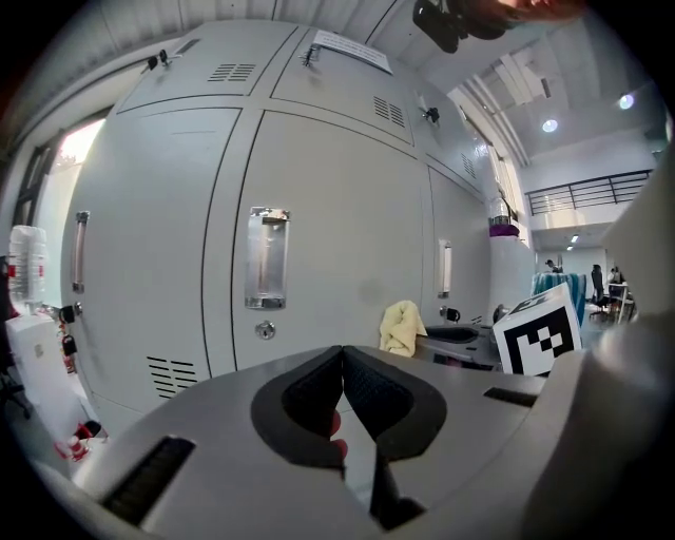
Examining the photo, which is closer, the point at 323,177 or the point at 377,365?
the point at 377,365

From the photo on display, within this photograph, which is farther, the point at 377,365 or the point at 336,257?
the point at 336,257

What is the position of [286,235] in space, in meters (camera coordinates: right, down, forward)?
(-0.055, -0.036, 0.162)

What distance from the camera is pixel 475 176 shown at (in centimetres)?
33.9

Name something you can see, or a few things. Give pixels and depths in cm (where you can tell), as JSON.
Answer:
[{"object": "cloth", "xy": [401, 327], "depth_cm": 17.6}, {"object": "locker doors", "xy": [339, 243], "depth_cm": 18.3}, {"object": "water bottle", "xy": [26, 264]}]

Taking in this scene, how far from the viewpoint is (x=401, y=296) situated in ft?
0.71

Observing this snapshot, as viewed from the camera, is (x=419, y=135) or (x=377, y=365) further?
(x=419, y=135)

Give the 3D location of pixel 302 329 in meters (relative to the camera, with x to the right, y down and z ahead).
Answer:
(-0.040, 0.067, 0.167)

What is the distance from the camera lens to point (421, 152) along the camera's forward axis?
0.25 meters

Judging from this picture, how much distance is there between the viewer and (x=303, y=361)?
8.3 centimetres

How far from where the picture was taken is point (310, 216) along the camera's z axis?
171 mm

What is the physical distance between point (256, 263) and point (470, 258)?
412 mm

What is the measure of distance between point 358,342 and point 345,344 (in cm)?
1.8

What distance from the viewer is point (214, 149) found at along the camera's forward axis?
128 mm

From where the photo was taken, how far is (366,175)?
199mm

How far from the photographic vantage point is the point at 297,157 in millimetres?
165

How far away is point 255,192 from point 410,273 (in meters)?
0.23

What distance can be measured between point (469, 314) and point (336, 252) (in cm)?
35.4
